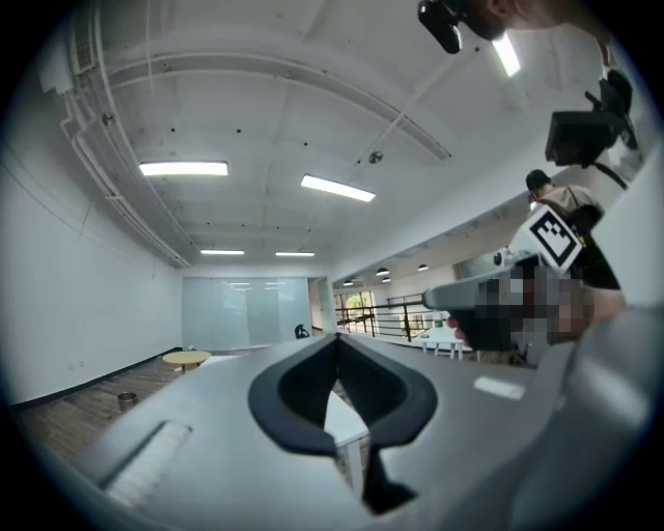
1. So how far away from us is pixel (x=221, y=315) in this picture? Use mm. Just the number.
3864
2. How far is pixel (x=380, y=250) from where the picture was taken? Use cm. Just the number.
338.3
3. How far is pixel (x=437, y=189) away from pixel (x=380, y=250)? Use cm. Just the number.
168.6
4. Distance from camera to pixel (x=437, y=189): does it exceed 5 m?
no
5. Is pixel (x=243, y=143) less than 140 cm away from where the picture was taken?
no
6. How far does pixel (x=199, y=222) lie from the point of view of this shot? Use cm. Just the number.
331.8
